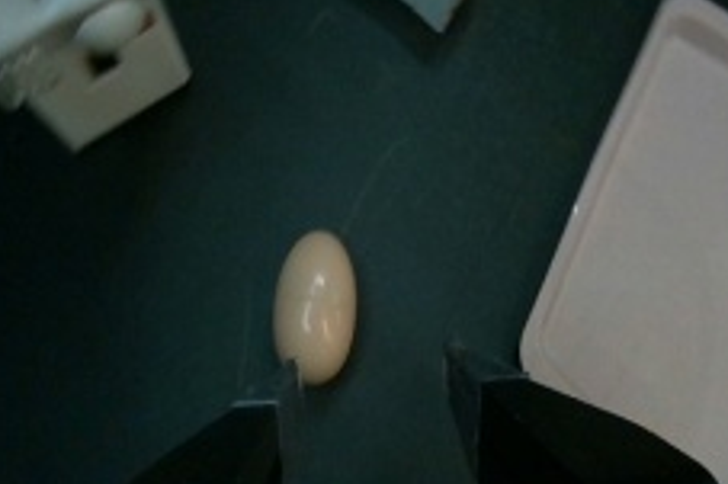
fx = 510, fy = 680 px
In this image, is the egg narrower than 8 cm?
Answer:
yes
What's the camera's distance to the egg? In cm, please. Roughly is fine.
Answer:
24 cm
